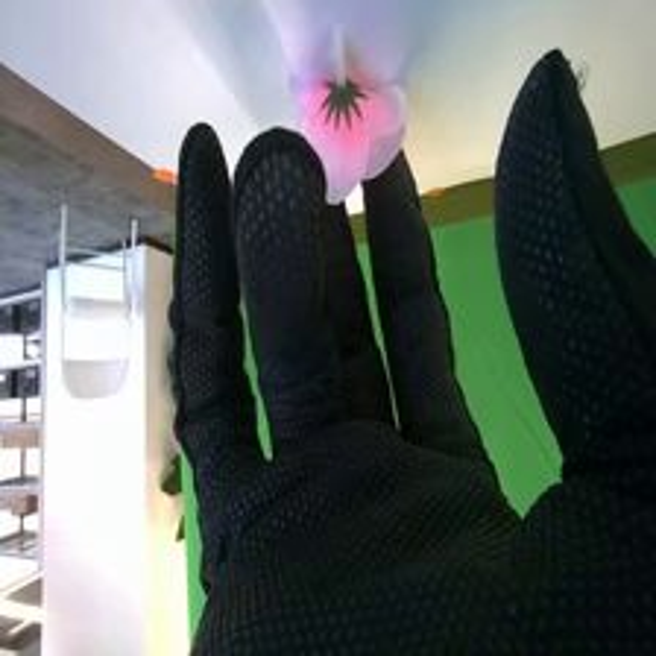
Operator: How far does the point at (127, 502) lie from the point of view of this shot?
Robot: 106.3 in.
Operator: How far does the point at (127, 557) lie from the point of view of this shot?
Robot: 105.4 in.
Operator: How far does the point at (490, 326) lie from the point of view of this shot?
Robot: 24.2 in.
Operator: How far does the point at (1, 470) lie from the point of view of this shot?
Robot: 152.0 in.
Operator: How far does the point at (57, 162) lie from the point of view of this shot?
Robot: 74.3 in.
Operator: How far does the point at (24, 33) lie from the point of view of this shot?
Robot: 4.9 in.
